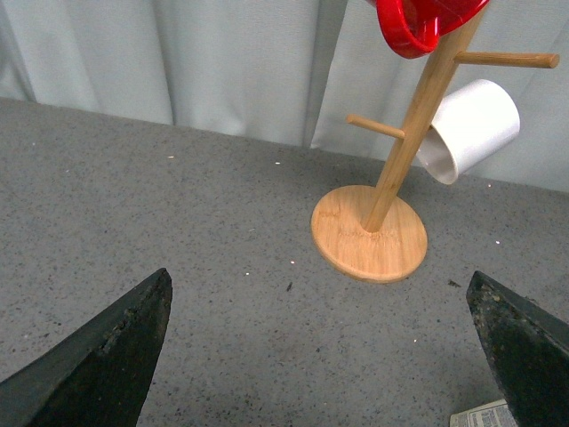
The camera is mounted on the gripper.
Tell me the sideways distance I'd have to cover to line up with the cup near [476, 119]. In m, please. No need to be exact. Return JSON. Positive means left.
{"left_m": -0.15}

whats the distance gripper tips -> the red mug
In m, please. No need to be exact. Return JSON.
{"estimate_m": 0.16}

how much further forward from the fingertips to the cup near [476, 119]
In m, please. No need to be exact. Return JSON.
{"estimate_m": 0.21}

